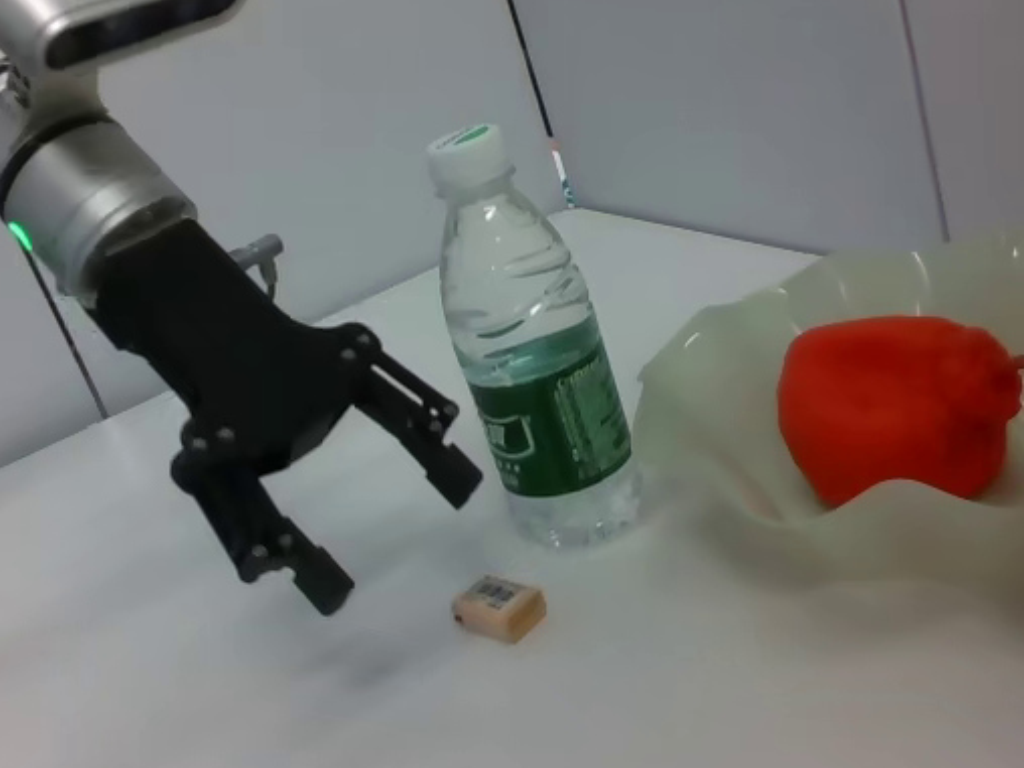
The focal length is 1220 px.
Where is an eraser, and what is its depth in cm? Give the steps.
Location: (498, 607)
Opposite edges: (455, 598), (541, 620)
Apparent span = sqrt((541 - 455)^2 + (620 - 598)^2) = 89 px
Real span ≈ 3.5 cm
Distance from the camera = focal length * real span / apparent span = 1220 * 3.5 / 89 = 48.0 cm
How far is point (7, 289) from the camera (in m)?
0.86
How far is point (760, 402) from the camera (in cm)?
53.1
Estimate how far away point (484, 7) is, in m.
0.94
